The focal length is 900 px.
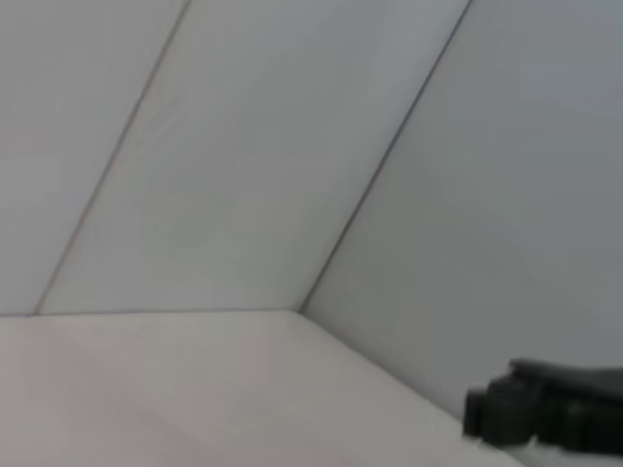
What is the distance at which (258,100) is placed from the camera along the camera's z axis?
0.653m

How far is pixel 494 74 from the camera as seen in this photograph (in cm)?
82.0

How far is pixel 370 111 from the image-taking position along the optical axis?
808 mm

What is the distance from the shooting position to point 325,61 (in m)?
0.688

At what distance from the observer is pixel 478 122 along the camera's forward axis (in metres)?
0.832

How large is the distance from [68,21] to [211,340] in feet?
1.086

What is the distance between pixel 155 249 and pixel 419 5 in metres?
0.304

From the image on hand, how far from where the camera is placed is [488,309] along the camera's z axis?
2.848 feet

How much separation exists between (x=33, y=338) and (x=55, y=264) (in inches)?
1.95

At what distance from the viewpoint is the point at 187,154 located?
62.6 cm

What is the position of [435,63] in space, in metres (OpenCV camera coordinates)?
(0.115, -0.158, 0.845)

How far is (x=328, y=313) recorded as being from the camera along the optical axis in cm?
95.3

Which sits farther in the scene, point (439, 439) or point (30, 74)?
point (439, 439)

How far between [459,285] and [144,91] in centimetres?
43.4

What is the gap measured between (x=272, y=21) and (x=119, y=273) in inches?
8.14

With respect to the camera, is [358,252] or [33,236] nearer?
[33,236]

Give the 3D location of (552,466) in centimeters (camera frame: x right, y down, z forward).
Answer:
(22.7, 22.0, 84.7)

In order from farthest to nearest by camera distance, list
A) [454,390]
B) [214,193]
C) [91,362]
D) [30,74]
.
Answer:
[454,390] → [214,193] → [91,362] → [30,74]

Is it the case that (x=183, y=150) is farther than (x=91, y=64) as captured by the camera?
Yes

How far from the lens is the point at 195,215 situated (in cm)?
68.4

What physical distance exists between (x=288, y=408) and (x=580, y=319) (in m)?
0.311

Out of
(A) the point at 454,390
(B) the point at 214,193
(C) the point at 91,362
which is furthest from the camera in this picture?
(A) the point at 454,390

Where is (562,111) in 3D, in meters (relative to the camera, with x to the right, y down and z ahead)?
(0.219, -0.106, 0.793)
